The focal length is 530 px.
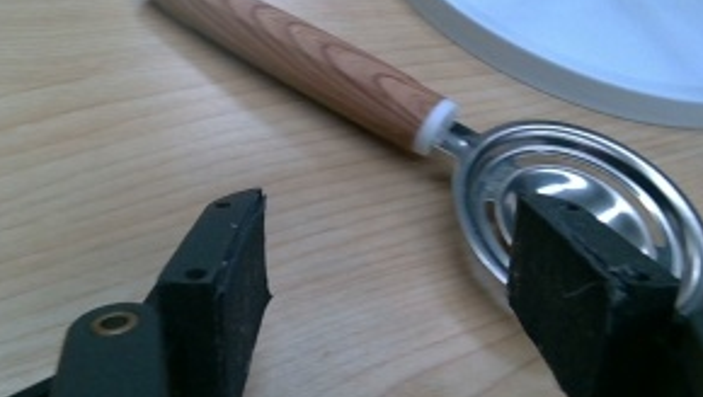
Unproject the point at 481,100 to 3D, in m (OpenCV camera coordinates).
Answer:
(0.046, -0.035, 0.191)

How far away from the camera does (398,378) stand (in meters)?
0.120

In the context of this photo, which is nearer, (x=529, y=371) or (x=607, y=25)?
(x=529, y=371)

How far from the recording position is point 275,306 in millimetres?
126

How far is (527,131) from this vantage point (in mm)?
163

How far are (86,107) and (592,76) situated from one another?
17.0 cm

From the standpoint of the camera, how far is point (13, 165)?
0.137 m

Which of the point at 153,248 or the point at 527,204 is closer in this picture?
the point at 527,204

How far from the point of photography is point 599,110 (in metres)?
0.198

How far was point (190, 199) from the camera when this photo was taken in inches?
5.54

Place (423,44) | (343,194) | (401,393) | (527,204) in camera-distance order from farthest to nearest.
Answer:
(423,44) > (343,194) > (401,393) > (527,204)

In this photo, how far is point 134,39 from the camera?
0.177 m

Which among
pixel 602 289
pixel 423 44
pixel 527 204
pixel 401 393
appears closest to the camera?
pixel 602 289

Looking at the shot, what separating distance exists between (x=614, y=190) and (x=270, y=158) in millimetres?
103

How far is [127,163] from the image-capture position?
14.4 centimetres

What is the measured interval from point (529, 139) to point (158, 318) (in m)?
0.127

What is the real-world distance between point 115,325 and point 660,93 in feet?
0.654

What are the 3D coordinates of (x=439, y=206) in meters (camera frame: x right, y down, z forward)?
(0.026, 0.003, 0.155)

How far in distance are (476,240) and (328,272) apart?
3.9 cm

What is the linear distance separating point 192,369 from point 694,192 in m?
0.179

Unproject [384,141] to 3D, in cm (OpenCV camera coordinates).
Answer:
(1.0, -1.8, 16.9)

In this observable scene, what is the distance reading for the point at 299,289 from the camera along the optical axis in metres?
0.130

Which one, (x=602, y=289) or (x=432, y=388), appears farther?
(x=432, y=388)
